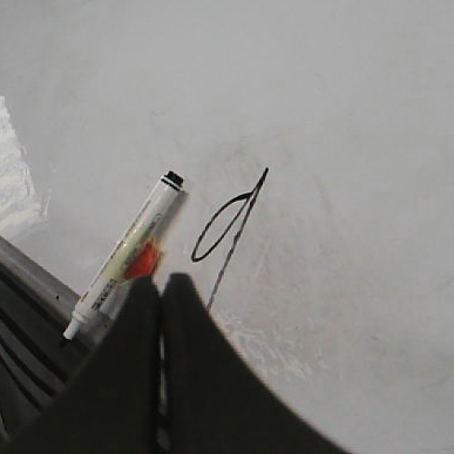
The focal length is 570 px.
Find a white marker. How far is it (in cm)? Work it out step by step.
Position in the image: (163, 195)
Edges: (68, 338), (177, 175)
Apparent span = √((177 - 68)² + (338 - 175)²) = 196 px
Real span ≈ 13.1 cm
Distance from the camera = focal length × real span / apparent span = 570 × 13.1 / 196 = 38.1 cm
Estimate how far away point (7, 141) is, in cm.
62.3
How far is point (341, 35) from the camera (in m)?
0.363
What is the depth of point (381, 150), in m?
0.312
